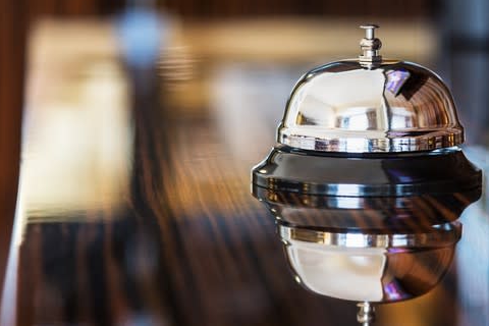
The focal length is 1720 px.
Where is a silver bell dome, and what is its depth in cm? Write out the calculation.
Pixel: (370, 106)
Opposite edges: (286, 106), (453, 106)
Size in pixels = 453 - 286 = 167 px
Physical size ~ 6.2 cm
Depth = focal length * physical size / size in pixels = 1720 * 6.2 / 167 = 63.9 cm
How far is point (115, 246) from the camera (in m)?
0.559
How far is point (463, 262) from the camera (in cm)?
53.3
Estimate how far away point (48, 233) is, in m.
0.573
